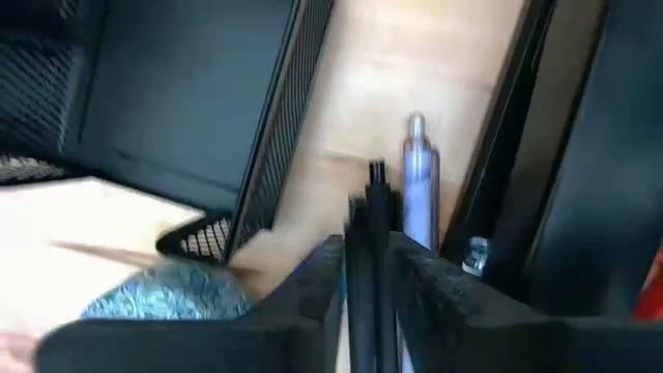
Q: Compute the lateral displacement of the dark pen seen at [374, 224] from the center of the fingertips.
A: 6 mm to the right.
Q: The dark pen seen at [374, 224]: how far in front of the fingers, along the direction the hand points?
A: 23 mm.
